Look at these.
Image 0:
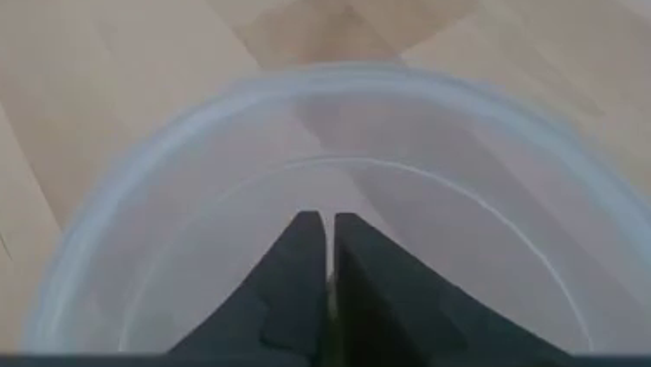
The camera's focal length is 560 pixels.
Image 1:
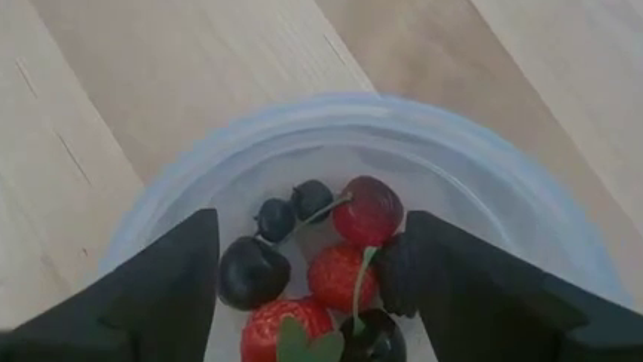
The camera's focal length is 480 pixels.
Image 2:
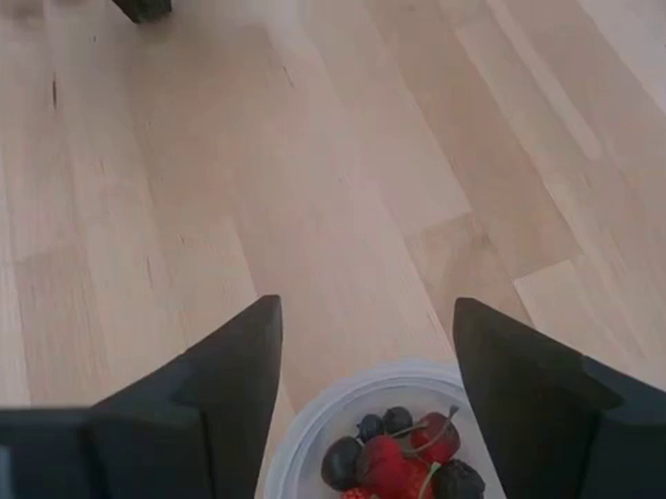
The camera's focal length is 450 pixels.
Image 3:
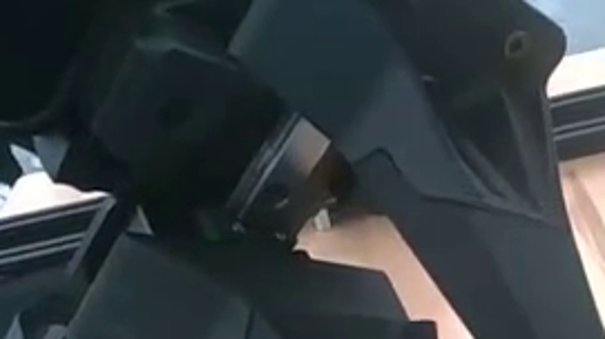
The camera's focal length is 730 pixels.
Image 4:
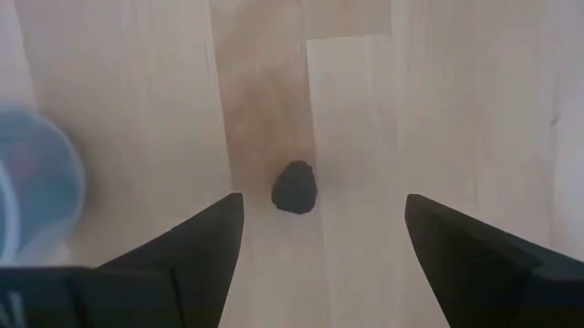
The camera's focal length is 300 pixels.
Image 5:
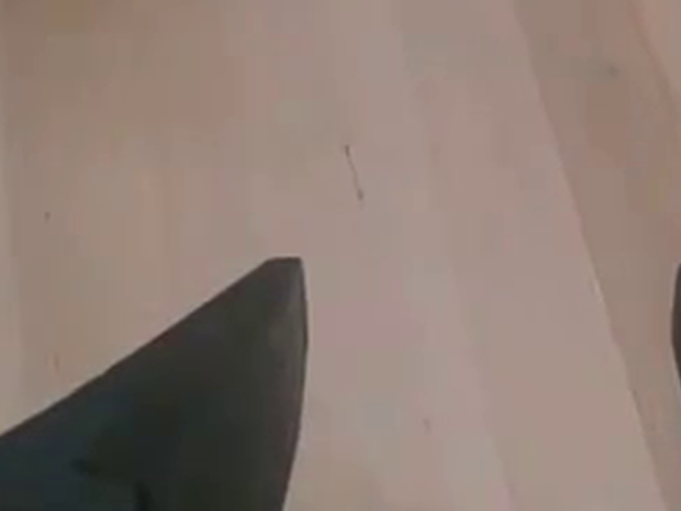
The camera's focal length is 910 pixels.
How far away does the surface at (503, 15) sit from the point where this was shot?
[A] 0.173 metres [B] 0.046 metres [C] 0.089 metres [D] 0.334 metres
D
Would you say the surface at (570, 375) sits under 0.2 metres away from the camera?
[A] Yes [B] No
B
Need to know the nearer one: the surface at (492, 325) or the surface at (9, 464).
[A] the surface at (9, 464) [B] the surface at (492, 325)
A
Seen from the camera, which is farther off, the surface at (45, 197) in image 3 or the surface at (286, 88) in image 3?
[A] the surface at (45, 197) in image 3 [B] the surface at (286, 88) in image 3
A
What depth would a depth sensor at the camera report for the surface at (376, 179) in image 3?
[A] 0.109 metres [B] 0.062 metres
A
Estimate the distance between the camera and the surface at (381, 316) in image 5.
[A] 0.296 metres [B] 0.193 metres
A
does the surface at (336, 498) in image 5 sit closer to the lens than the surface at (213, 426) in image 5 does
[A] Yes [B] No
B
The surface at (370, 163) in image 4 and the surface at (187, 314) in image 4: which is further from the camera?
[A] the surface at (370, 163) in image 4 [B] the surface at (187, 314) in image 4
A
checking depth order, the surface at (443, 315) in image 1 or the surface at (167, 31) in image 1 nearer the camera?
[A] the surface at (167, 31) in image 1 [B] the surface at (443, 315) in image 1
B
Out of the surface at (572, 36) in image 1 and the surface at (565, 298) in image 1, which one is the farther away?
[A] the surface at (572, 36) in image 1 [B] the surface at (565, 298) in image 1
A
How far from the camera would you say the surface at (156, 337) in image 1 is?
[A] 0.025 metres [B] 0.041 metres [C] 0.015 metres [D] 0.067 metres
D
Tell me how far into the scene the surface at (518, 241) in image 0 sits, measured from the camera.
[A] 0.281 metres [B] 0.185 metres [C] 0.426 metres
B
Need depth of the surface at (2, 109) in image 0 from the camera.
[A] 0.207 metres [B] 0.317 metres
A
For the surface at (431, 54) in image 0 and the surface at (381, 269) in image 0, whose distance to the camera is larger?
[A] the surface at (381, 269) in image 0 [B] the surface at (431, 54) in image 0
B
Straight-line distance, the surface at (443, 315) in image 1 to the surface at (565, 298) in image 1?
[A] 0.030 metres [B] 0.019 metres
A
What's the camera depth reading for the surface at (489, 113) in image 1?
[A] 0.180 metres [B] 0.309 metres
A
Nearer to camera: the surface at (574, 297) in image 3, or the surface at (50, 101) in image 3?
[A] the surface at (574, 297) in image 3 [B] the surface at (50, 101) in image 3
A
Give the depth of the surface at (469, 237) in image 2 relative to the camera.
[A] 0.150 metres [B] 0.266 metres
B
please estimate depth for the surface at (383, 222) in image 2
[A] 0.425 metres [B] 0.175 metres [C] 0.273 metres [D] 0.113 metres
C
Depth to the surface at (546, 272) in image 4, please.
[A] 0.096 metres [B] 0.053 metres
B
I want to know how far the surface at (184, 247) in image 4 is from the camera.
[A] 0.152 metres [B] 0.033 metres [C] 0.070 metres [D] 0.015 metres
C
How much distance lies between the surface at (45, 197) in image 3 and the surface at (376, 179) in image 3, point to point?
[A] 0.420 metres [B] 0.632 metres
B
